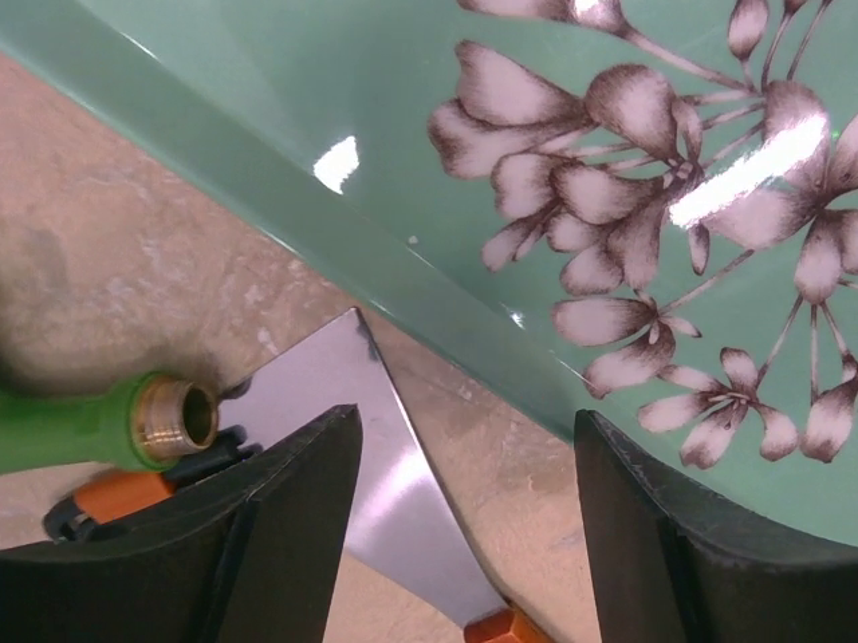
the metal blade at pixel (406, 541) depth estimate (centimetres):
19.9
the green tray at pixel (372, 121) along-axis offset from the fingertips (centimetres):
4.0
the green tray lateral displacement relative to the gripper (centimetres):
left: 2.0
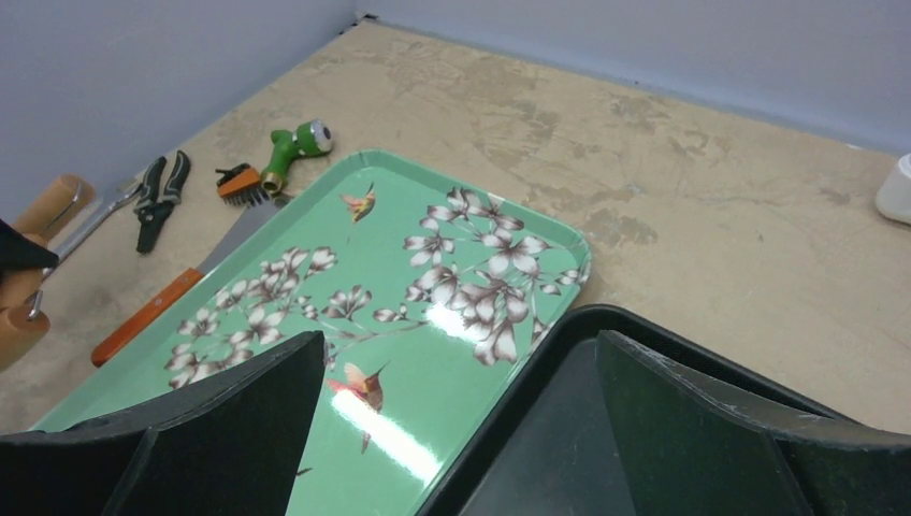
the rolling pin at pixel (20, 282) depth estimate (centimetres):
36.5
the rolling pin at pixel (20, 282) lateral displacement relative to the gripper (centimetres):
left: 34.9
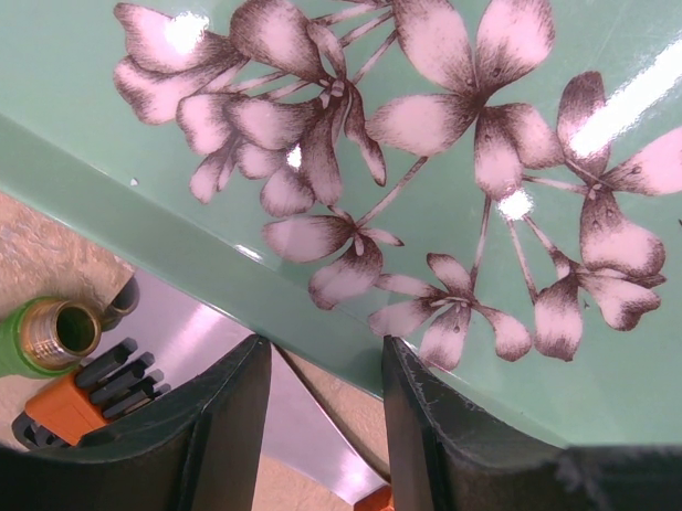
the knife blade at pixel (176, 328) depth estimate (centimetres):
16.8
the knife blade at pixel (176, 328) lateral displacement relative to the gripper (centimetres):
left: 5.4
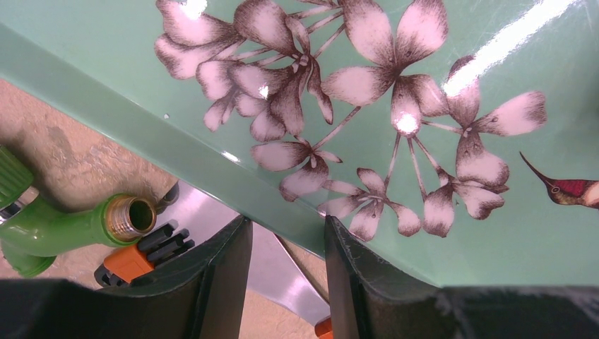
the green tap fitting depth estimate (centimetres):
16.1
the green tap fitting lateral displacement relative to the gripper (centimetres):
left: 13.2
